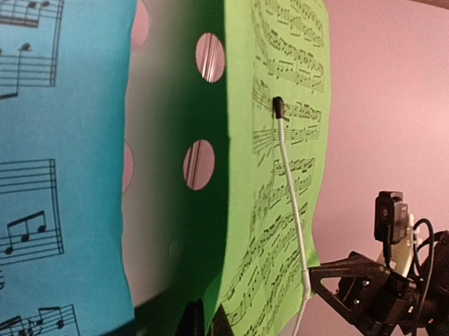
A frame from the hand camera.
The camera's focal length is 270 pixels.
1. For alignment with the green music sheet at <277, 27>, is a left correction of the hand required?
No.
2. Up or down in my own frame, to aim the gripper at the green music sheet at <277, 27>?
Up.
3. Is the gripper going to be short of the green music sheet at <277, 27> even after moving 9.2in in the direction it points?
No.
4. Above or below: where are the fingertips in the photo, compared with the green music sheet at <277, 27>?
Below.
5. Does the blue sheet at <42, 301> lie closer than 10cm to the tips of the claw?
Yes.
